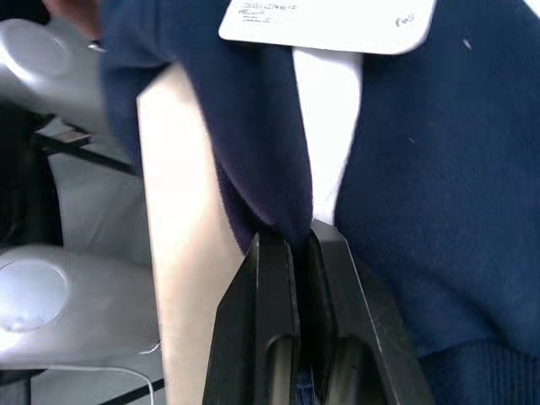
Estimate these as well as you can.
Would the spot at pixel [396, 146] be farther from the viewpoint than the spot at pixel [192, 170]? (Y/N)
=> N.
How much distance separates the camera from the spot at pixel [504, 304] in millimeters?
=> 79 millimetres.
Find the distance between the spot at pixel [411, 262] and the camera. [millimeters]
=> 85 millimetres.
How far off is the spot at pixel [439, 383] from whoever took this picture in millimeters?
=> 83 millimetres.
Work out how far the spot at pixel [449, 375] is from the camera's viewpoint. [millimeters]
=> 82 millimetres.
